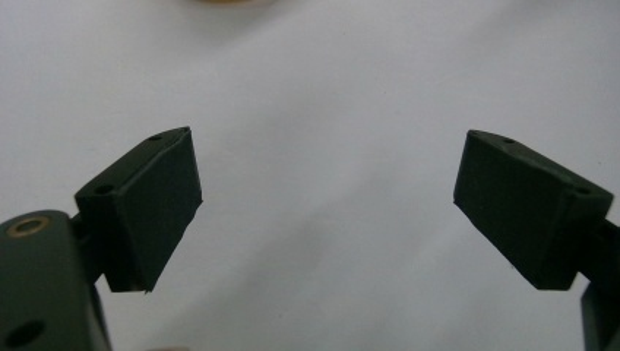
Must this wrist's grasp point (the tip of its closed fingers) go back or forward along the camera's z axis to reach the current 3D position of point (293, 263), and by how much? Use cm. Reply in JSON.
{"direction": "forward", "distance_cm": 3.5}

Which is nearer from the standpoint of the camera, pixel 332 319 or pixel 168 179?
pixel 168 179

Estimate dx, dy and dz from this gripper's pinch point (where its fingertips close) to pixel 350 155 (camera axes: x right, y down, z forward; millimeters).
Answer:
(16, -6, 61)

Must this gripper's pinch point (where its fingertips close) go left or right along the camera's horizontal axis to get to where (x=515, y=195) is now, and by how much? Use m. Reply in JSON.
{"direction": "right", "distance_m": 0.044}

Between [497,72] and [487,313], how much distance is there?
5.65 inches

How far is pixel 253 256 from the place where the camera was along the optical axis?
0.474ft

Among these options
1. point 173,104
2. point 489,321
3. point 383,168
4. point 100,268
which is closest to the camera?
point 100,268

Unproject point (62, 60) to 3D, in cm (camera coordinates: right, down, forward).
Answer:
(-15.9, -7.4, 20.2)

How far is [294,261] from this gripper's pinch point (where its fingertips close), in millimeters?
57

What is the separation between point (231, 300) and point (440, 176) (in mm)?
117

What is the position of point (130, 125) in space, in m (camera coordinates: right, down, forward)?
(-0.101, -0.029, 0.178)

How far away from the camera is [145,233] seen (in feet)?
0.239

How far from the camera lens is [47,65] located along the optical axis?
0.200 meters

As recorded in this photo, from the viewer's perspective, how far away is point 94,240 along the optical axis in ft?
0.222

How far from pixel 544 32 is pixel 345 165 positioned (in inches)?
6.78

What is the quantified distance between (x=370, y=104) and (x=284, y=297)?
0.378 ft

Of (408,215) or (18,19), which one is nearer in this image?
(408,215)

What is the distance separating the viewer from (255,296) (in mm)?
137

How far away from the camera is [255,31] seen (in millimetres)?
213

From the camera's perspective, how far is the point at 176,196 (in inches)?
3.40

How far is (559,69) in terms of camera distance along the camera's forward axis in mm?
196

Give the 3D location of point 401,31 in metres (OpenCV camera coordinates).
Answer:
(0.061, -0.097, 0.213)

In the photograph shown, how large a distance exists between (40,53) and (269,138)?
16.7 centimetres

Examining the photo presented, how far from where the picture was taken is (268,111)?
18.2cm

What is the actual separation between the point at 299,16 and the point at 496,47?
133 mm

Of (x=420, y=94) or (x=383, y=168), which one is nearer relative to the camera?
(x=383, y=168)

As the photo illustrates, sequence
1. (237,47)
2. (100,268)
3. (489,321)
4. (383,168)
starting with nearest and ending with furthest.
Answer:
(100,268)
(489,321)
(383,168)
(237,47)
